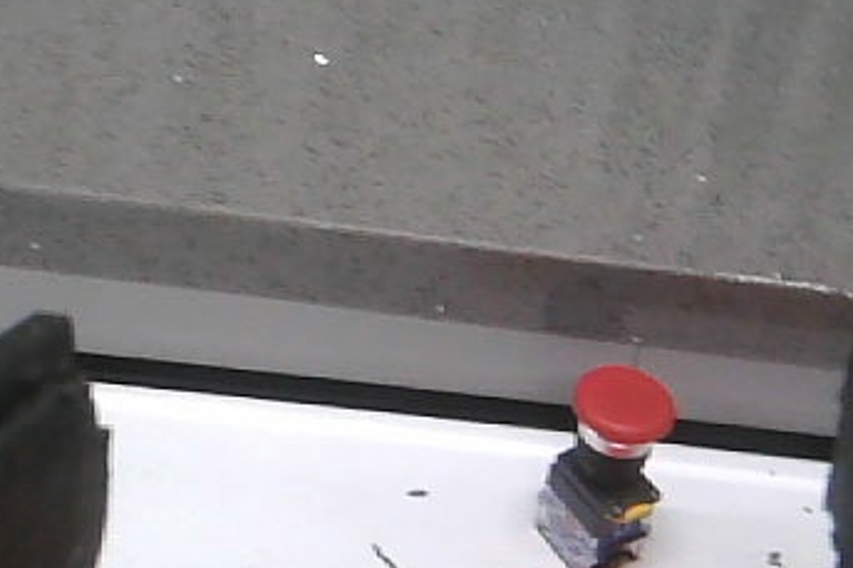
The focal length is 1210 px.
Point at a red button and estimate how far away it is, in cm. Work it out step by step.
Location: (618, 403)
Edges: (576, 389), (673, 421)
Size in pixels = √((673 − 576)² + (421 − 389)²) = 102 px
True size ≈ 3.7 cm
Distance from the camera = focal length × true size ÷ size in pixels = 1210 × 3.7 ÷ 102 = 43.9 cm
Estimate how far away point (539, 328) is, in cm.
51.6
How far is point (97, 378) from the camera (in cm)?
53.5
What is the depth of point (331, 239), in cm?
49.5
